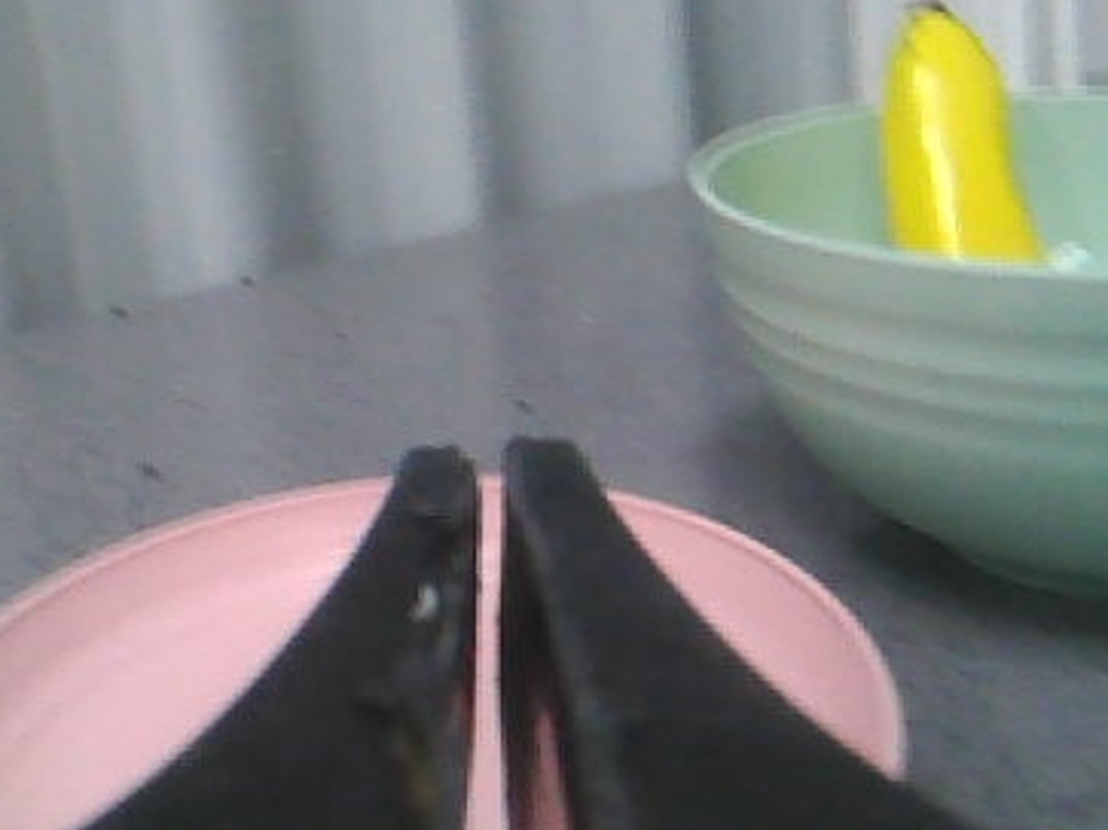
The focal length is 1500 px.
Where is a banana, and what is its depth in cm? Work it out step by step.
Pixel: (947, 141)
Opposite edges: (882, 154), (1007, 124)
Apparent span = sqrt((1007 - 882)**2 + (154 - 124)**2) = 129 px
Actual span ~ 3.6 cm
Distance from the camera = focal length * actual span / apparent span = 1500 * 3.6 / 129 = 41.9 cm
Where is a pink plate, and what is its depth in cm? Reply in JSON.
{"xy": [86, 682], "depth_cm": 35.1}
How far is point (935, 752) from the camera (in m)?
0.317
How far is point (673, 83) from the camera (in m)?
0.818
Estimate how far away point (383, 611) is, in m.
0.085
